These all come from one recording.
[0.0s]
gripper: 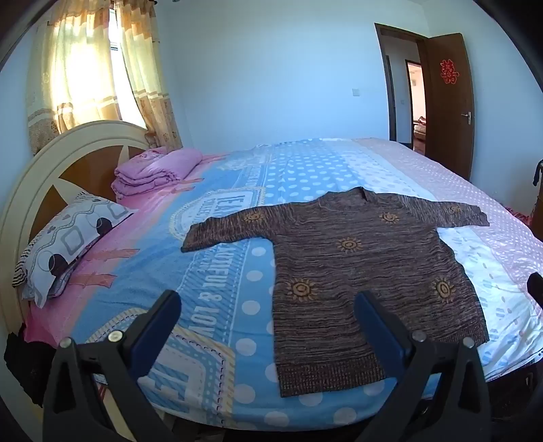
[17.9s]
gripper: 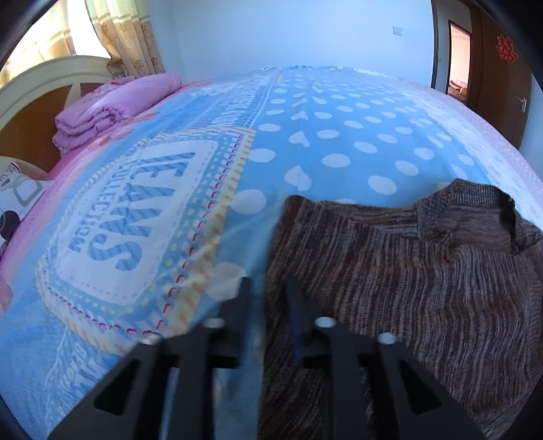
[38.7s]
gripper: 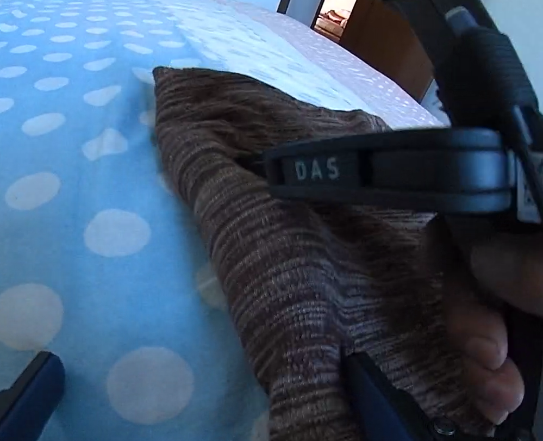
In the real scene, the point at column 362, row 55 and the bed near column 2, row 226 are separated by 2.9 metres, point to point.
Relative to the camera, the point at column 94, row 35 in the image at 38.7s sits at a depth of 0.3 metres.
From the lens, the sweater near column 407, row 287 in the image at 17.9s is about 0.1 metres away.
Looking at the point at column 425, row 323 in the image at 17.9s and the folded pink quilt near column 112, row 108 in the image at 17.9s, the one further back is the folded pink quilt near column 112, row 108 in the image at 17.9s.
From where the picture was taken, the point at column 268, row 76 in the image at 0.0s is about 1.9 metres away.
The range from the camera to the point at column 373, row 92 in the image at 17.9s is 0.4 metres.
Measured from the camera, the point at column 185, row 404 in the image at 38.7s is 0.1 metres away.
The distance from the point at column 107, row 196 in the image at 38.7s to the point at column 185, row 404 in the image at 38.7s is 0.1 metres.
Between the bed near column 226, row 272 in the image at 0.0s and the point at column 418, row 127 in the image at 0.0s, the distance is 5.8 metres.
